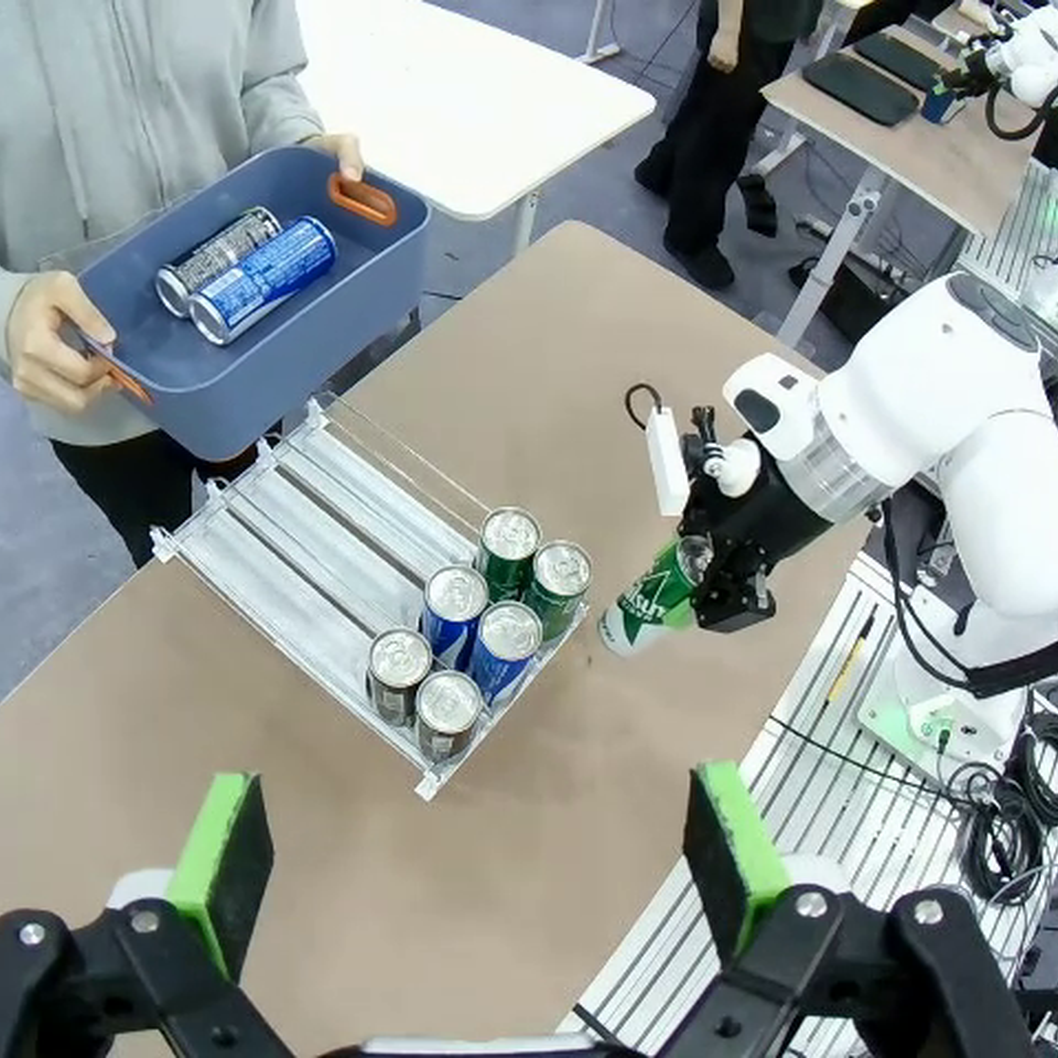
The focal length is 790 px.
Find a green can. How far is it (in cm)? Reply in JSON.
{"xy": [556, 589], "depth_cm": 65.5}
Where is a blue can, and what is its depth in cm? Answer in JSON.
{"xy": [283, 265], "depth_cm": 64.5}
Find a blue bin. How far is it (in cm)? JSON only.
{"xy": [214, 397], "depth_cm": 55.8}
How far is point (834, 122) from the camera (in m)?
1.48
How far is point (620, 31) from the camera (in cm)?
337.5
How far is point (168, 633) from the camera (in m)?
0.74
